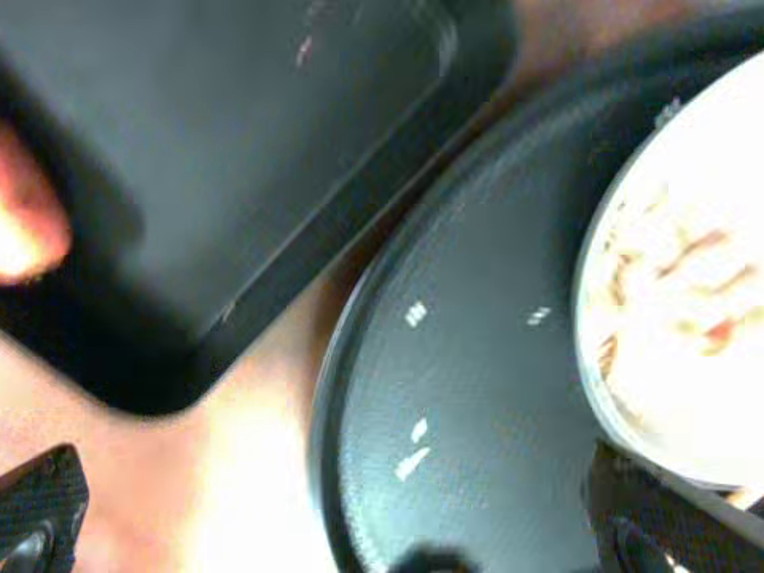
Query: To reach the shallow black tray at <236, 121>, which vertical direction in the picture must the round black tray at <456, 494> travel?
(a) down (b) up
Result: b
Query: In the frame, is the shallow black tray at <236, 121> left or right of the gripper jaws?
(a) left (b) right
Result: a
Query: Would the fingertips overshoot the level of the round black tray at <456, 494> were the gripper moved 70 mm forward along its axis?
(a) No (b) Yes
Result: a
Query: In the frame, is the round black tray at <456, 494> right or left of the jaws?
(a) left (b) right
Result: b
